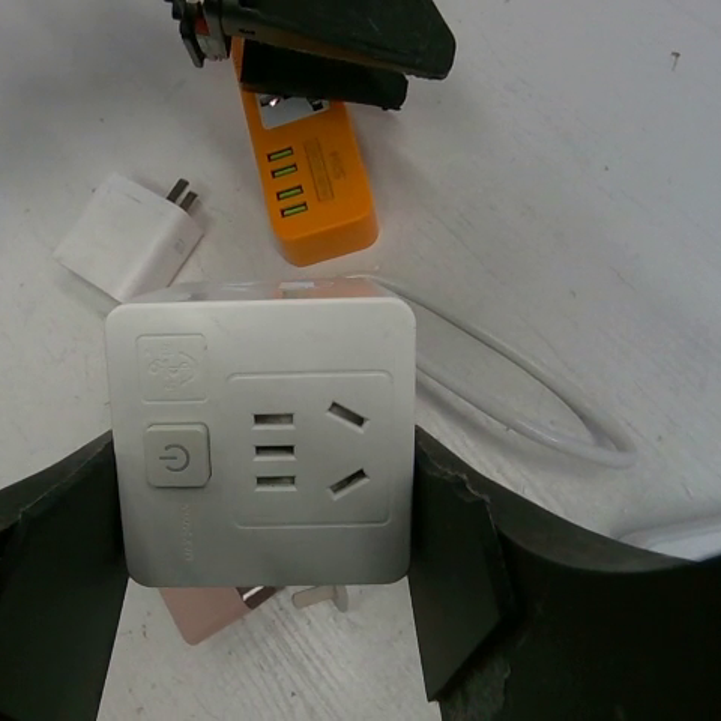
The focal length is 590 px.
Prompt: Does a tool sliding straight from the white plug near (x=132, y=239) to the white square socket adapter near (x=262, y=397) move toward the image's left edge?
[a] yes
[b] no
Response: b

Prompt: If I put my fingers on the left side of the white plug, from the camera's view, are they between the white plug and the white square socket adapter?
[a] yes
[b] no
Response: b

